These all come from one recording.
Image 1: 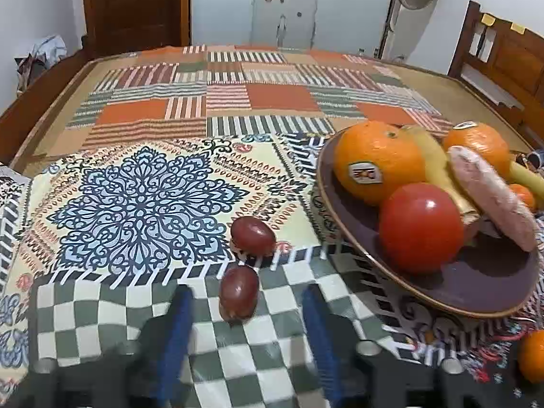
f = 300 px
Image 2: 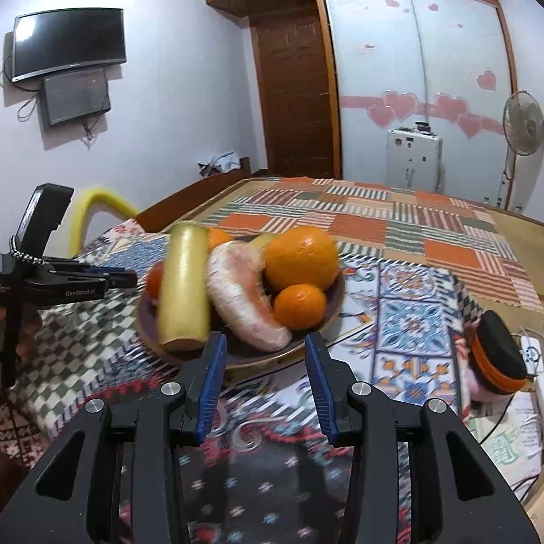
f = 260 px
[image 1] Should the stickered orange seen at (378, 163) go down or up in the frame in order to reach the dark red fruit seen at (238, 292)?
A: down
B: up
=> A: down
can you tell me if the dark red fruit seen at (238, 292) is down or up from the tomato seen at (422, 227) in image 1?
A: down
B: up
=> A: down
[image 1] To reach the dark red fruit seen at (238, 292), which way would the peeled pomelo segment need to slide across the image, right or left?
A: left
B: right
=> A: left
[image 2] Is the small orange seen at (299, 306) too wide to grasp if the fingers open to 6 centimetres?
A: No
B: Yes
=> A: No
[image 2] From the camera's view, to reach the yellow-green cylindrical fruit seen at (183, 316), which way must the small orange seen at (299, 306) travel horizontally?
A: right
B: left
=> B: left
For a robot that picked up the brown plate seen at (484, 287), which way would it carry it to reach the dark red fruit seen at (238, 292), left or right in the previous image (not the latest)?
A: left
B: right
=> A: left
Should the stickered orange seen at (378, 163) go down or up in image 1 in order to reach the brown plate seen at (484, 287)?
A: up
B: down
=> B: down
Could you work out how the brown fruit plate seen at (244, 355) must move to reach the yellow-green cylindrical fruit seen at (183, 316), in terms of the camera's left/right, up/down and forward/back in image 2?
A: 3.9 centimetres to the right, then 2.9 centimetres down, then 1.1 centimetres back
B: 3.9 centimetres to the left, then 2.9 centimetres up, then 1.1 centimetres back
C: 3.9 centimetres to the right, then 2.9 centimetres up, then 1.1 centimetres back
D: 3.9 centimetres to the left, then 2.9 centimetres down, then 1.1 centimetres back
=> B: 3.9 centimetres to the left, then 2.9 centimetres up, then 1.1 centimetres back
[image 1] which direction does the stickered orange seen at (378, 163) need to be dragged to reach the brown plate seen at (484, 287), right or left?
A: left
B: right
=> B: right
